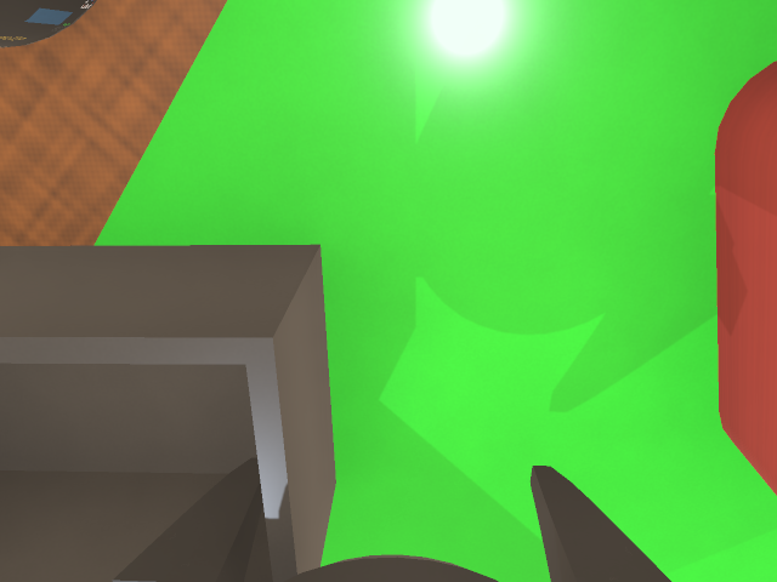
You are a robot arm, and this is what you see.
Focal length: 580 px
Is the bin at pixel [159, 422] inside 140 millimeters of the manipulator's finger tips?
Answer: Yes.
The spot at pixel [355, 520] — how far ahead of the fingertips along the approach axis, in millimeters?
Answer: Roughly 13 millimeters.
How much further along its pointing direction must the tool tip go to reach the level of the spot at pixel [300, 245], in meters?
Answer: Something like 0.017 meters.
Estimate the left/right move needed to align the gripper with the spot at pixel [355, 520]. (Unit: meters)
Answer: Looks like 0.014 meters to the left.
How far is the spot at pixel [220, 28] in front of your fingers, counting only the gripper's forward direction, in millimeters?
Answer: Close to 20 millimeters.
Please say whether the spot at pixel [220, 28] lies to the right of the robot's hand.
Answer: No.
